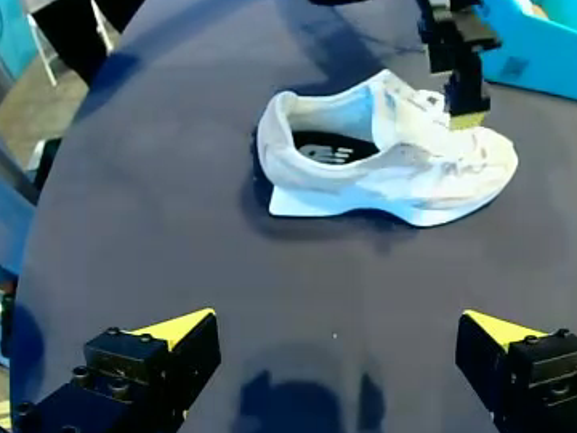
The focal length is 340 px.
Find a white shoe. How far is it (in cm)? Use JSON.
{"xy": [375, 169], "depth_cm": 28.3}
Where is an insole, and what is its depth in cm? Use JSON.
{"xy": [326, 148], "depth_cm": 34.0}
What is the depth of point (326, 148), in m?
0.340
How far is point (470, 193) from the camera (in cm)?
33.0
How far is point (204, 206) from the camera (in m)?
0.345
